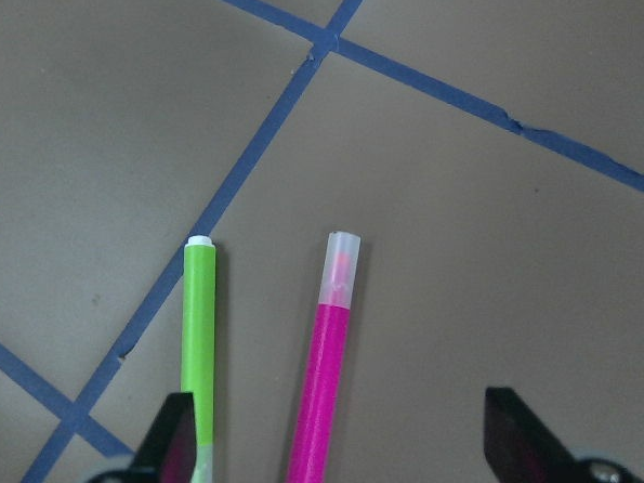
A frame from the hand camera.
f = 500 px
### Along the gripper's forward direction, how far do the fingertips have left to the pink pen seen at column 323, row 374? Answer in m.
0.066

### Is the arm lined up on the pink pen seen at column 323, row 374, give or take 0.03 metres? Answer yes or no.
yes

